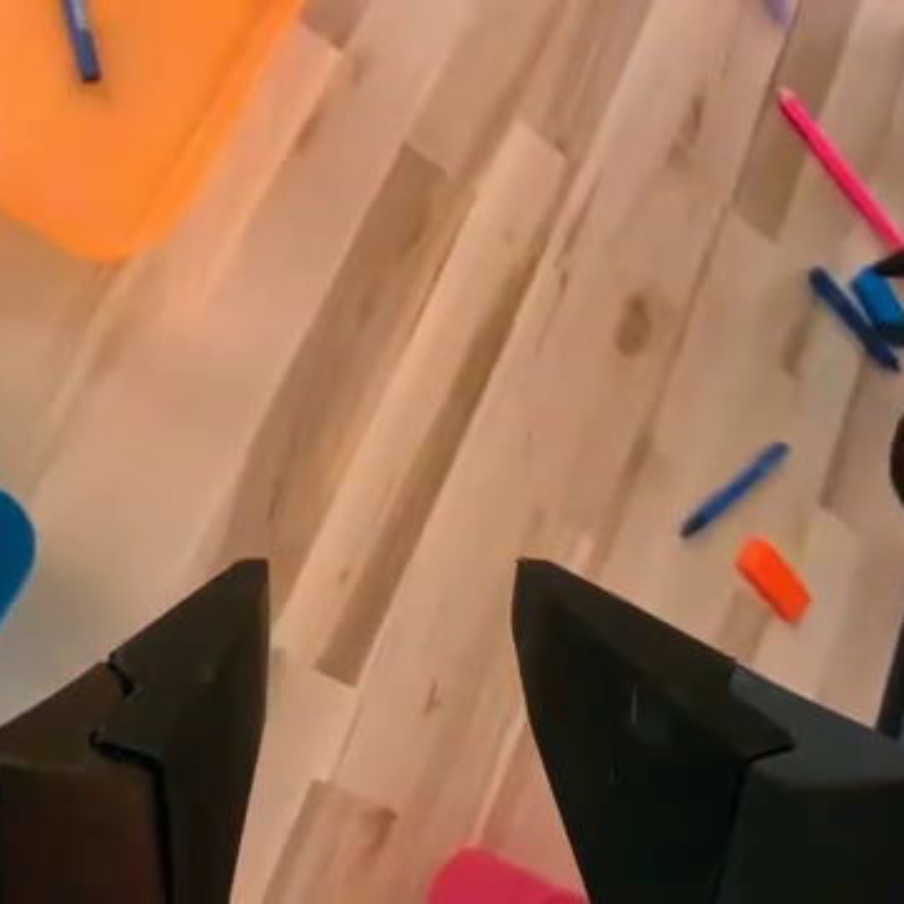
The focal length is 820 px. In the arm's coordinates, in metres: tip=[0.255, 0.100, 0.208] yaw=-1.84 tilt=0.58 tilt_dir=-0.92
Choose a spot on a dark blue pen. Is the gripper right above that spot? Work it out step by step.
Dark blue pen: at (774, 453)
Where the gripper would land: (145, 565)
Gap right in the image ~ 0.343 m
Gap up in the image ~ 0.057 m
Image right, in the arm's axes = (cos(yaw), sin(yaw)) = (cos(-1.84), sin(-1.84)) = (-0.266, -0.964)
Image up, in the arm's axes = (-sin(yaw), cos(yaw)) = (0.964, -0.266)
Move = gap right * image right + gap up * image up = 0.343 * (-0.266, -0.964) + 0.057 * (0.964, -0.266) = (-0.036, -0.346) m
New position = tip + move = (0.255, 0.100) + (-0.036, -0.346) = (0.219, -0.246) m
Length of the move = sqrt((-0.036)**2 + (-0.346)**2) = 0.348 m
Lined up (within 0.02 m)? 0.348 >= 0.02, so no
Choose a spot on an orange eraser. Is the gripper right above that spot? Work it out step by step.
Orange eraser: at (764, 566)
Where the gripper would land: (145, 565)
Gap right in the image ~ 0.332 m
Gap up in the image ~ -0.005 m
Image right, in the arm's axes = (cos(yaw), sin(yaw)) = (cos(-1.84), sin(-1.84)) = (-0.266, -0.964)
Image up, in the arm's axes = (-sin(yaw), cos(yaw)) = (0.964, -0.266)
Move = gap right * image right + gap up * image up = 0.332 * (-0.266, -0.964) + (-0.005) * (0.964, -0.266) = (-0.093, -0.319) m
New position = tip + move = (0.255, 0.100) + (-0.093, -0.319) = (0.162, -0.219) m
Length of the move = sqrt((-0.093)**2 + (-0.319)**2) = 0.332 m
Lined up (within 0.02 m)? 0.332 >= 0.02, so no
